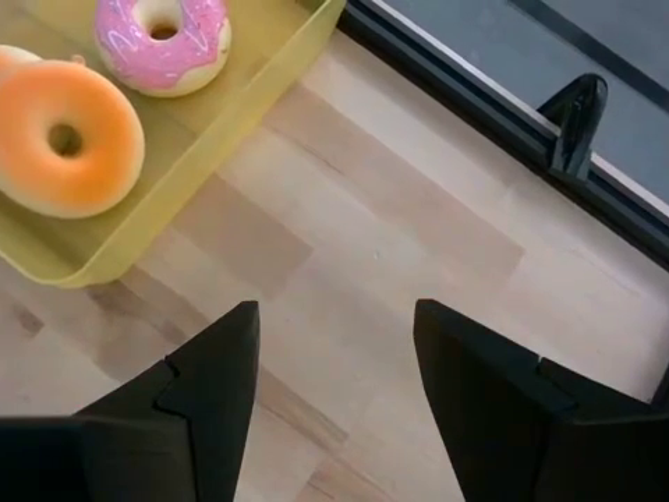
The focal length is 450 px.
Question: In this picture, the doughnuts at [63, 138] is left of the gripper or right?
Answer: left

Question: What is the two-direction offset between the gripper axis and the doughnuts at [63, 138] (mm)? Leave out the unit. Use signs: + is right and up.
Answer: [-143, 25]

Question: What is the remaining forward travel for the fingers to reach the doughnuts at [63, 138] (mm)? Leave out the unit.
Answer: 154

